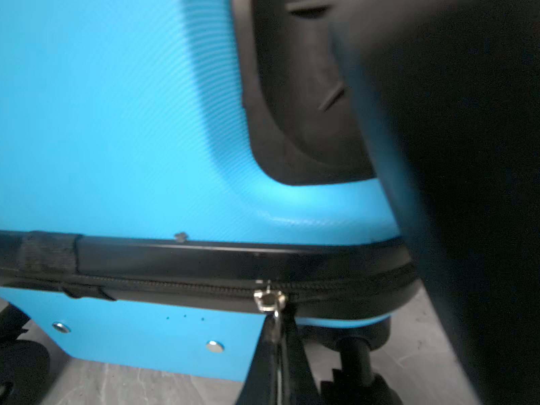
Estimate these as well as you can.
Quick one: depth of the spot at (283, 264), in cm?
8.4
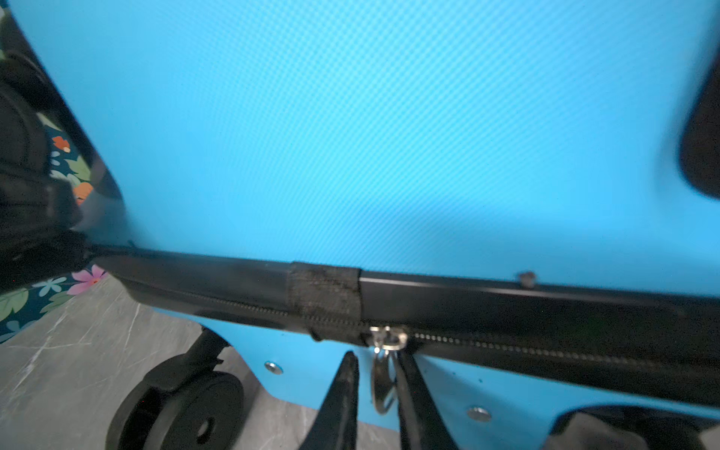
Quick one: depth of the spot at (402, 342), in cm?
7.8
